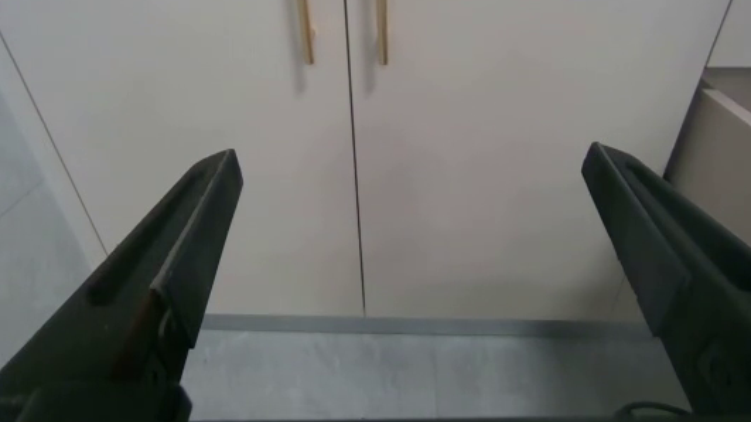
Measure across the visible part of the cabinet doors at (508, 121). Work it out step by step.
True span ≈ 37.3 cm
Opposite edges: (355, 121), (682, 121)
Apparent span = 682 - 355 = 327 px
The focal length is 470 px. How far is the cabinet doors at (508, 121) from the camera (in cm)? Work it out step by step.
Distance from the camera = focal length * true span / apparent span = 470 * 37.3 / 327 = 53.6 cm
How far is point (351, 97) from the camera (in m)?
0.524
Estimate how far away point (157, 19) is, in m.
0.478
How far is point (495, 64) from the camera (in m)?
0.496
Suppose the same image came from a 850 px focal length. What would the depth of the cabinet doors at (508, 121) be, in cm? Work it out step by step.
Distance from the camera = focal length * true span / apparent span = 850 * 37.3 / 327 = 97.0 cm
